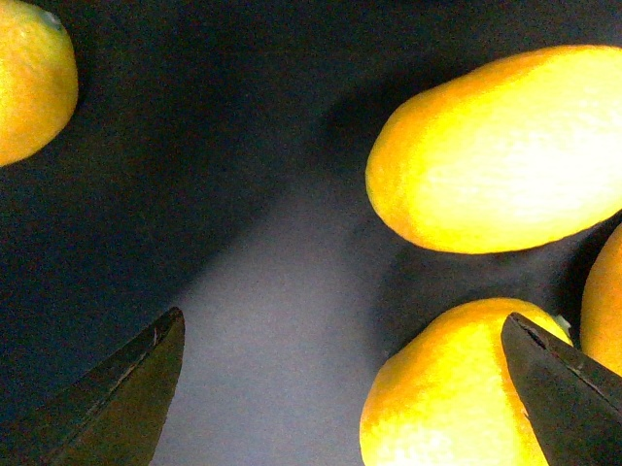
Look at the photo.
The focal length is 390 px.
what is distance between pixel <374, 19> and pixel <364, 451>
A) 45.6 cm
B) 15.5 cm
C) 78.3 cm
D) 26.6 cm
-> B
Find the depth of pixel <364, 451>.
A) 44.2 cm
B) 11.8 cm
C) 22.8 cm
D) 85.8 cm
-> B
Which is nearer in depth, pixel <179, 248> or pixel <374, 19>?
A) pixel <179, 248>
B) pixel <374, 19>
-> B
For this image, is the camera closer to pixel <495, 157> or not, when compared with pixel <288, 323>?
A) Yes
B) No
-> A
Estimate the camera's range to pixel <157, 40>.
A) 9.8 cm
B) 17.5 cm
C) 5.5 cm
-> B
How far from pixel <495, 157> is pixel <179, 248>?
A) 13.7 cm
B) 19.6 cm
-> A
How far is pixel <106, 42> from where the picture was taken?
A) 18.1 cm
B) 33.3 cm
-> A
